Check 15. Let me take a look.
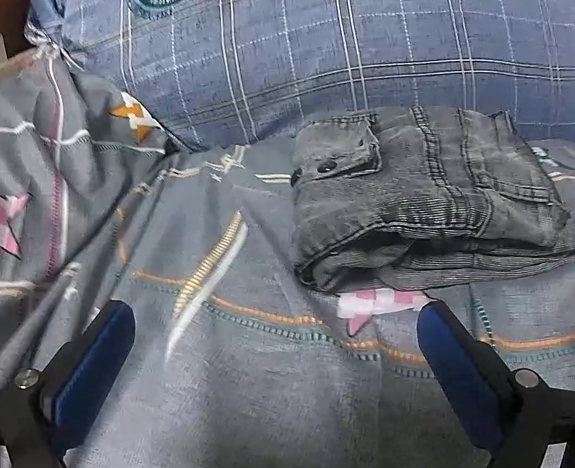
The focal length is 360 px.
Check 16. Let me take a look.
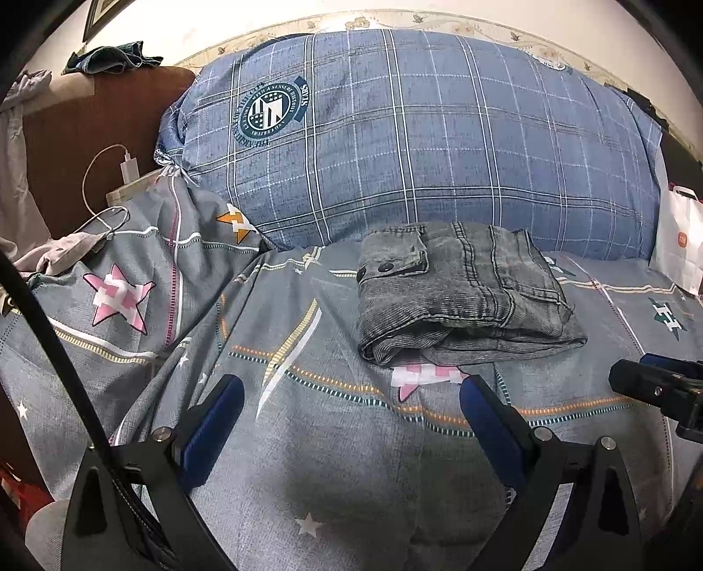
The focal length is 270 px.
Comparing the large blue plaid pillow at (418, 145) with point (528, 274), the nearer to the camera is point (528, 274).
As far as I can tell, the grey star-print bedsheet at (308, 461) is 155 mm from the camera.
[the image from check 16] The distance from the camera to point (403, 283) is 203 mm.
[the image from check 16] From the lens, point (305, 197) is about 428 mm away.
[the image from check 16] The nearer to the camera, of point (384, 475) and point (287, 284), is point (384, 475).
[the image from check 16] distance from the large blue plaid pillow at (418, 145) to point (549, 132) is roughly 278 mm
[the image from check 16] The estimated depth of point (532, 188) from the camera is 371 mm.
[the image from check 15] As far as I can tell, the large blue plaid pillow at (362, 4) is 374 mm from the camera.
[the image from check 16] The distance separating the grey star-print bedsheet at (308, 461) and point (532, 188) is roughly 516 mm.
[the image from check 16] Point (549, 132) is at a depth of 328 mm.
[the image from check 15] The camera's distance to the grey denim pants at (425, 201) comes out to 185 mm.
